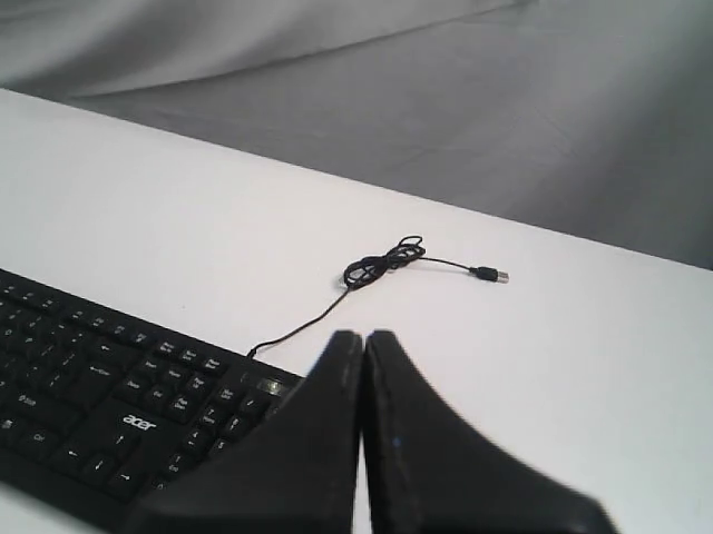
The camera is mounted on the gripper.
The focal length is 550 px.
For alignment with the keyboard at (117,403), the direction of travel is left.
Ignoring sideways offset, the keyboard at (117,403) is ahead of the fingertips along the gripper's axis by 21.5 cm.
